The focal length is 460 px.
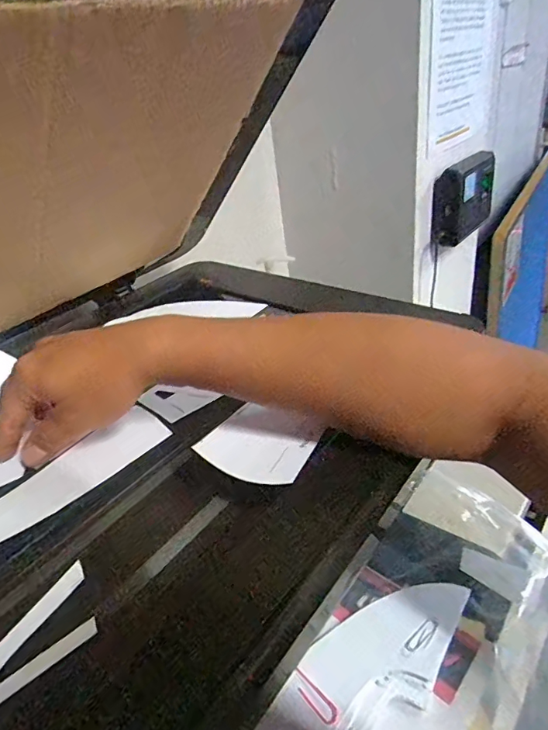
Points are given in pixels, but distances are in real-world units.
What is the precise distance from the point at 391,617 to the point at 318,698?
0.249 feet

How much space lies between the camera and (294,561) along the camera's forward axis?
12.76 inches

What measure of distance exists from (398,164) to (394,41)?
0.489 feet

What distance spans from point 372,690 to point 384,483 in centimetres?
13.4

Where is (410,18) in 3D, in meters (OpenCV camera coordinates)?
(0.166, -0.421, 0.554)

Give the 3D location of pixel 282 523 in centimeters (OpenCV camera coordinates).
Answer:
(0.6, 11.1, 32.6)

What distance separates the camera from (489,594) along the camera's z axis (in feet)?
1.147

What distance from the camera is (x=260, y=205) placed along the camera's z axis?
814mm

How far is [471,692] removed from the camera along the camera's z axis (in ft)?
0.991

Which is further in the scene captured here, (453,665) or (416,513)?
(416,513)

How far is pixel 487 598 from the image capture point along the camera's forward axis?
0.347 m

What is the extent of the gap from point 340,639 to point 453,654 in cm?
7.7

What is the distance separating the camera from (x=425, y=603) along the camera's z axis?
1.139 feet

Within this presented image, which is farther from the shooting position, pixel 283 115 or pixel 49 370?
pixel 283 115

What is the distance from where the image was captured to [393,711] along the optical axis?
0.296 m

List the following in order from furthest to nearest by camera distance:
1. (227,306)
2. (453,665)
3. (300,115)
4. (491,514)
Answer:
(300,115) → (227,306) → (491,514) → (453,665)

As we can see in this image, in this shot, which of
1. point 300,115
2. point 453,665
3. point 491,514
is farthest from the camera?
point 300,115

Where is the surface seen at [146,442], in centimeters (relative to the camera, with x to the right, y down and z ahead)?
(-8.7, 5.2, 31.4)

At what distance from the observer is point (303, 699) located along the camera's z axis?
1.003 feet

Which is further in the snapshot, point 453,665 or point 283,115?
point 283,115

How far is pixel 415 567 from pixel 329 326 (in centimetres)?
23.3

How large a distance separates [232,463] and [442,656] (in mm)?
197

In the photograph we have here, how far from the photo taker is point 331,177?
2.407ft
